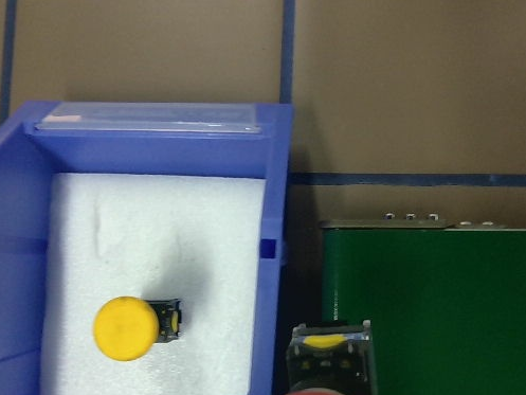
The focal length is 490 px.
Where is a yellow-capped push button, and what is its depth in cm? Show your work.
Position in the image: (126, 329)
Opposite edges: (102, 351), (149, 305)
Apparent size = √((149 − 102)² + (351 − 305)²) = 66 px
Physical size ≈ 3.8 cm
Distance from the camera = focal length × physical size ÷ apparent size = 490 × 3.8 ÷ 66 = 28.2 cm
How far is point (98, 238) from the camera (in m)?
0.378
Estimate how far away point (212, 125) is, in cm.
33.8
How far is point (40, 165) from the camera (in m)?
0.374
